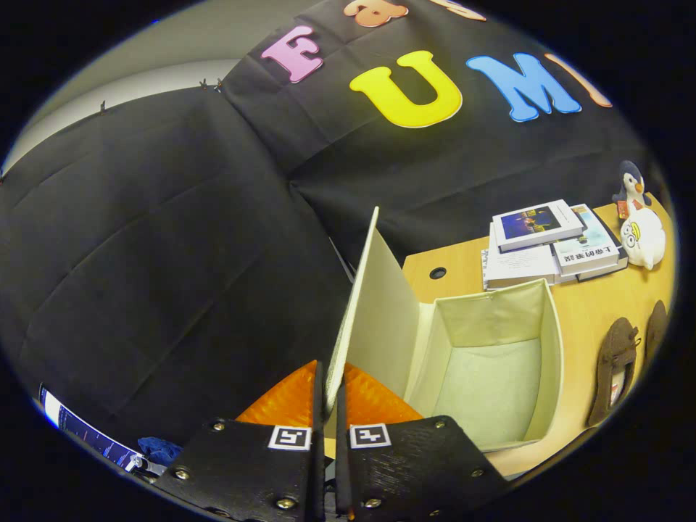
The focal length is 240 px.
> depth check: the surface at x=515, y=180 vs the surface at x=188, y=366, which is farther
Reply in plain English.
Looks like the surface at x=515, y=180.
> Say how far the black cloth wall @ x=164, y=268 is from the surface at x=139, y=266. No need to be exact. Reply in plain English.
Around 7 centimetres.
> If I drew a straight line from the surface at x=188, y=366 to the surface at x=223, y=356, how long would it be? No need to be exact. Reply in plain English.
Approximately 12 centimetres.
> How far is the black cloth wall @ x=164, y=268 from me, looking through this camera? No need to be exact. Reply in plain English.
Roughly 48 centimetres.
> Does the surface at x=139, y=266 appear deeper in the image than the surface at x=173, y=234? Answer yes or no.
No.
